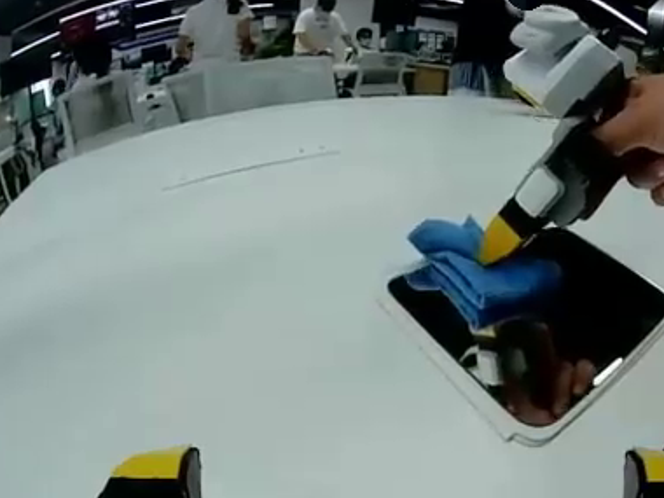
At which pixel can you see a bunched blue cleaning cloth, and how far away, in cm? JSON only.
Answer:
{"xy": [483, 275], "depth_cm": 25.8}

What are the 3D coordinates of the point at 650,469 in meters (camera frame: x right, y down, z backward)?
(0.084, 0.057, -0.058)

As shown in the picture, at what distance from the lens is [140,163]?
82.1cm

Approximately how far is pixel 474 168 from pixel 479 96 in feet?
3.748

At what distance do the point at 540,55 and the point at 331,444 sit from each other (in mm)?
273

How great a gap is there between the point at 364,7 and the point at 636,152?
13.187 feet

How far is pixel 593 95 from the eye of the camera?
0.172m

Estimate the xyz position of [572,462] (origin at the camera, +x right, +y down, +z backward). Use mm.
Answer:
(129, 115, -146)

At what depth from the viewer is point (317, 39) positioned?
314.5cm

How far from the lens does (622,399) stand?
0.566ft

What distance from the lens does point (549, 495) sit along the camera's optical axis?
134 mm

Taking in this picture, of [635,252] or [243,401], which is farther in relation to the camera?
[635,252]

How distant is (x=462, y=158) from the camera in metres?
0.594

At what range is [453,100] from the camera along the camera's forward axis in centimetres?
122.0

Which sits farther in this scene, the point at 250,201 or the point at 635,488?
the point at 250,201

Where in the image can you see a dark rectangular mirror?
(586, 322)

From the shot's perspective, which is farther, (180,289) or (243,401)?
(180,289)

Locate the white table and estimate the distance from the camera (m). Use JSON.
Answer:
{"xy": [236, 311], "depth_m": 0.292}

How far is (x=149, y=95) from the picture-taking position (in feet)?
6.257

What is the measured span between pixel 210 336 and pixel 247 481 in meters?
0.126
